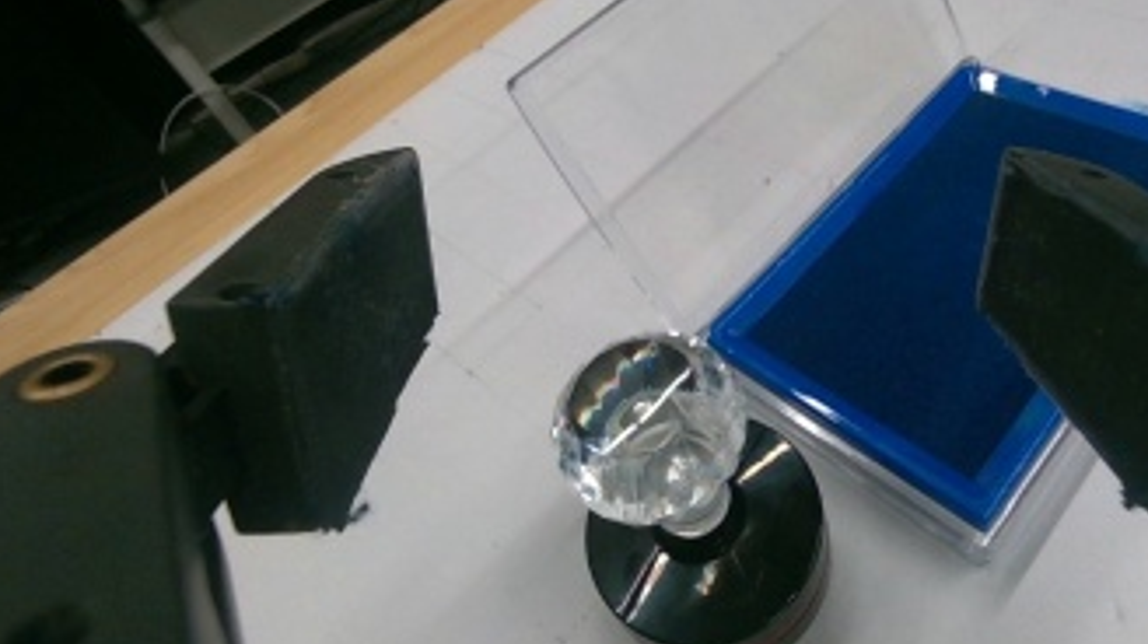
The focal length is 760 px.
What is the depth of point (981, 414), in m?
0.173
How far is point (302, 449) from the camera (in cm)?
7.2
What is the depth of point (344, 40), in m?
1.699
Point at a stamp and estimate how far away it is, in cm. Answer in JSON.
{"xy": [656, 432], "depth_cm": 12.7}
